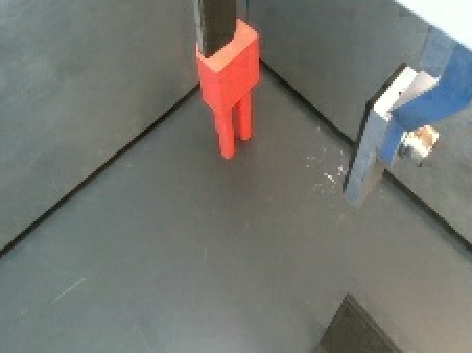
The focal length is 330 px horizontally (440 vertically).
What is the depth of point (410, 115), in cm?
10.2
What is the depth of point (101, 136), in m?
0.34
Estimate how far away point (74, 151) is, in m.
0.33
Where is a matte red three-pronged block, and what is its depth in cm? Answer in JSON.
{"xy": [228, 76], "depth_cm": 28.4}
